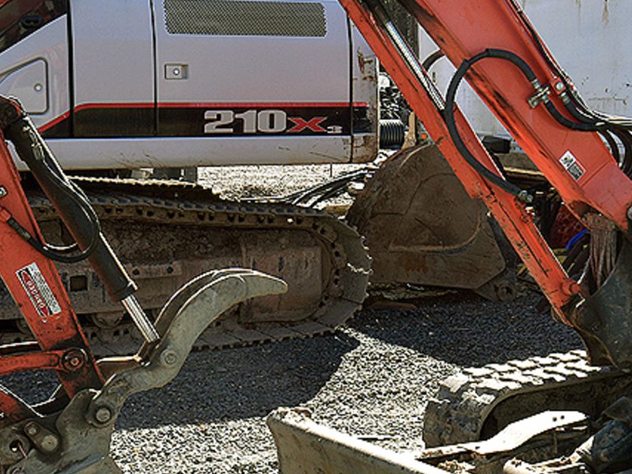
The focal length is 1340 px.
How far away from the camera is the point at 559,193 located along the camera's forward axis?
4.79m

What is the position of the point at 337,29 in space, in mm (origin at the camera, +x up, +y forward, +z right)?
(1287, 8282, 137)

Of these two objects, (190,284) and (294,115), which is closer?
(190,284)

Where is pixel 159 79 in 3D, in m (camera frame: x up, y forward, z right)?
(0.92, 7.87, -0.90)

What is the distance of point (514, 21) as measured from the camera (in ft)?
15.0

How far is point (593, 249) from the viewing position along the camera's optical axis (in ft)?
15.9

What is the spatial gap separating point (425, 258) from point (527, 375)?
12.7ft

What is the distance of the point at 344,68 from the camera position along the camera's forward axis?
325 inches

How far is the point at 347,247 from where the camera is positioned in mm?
8575

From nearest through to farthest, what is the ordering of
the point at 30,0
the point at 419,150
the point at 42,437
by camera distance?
the point at 42,437 → the point at 30,0 → the point at 419,150

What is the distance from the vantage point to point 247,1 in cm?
812

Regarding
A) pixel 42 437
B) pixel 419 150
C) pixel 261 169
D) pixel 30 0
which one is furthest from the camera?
pixel 261 169

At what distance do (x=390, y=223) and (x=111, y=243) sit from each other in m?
2.09

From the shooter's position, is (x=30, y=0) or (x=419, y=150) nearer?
(x=30, y=0)

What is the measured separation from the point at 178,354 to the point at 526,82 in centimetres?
151

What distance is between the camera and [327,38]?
8.24 metres

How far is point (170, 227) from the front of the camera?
823 cm

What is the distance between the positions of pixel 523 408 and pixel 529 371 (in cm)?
16

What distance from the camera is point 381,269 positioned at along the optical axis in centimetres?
927

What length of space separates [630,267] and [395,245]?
15.0 ft

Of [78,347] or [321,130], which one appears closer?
[78,347]

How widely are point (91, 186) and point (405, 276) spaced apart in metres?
2.37

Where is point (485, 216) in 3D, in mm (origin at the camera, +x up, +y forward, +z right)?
(144, 9181, 1170)
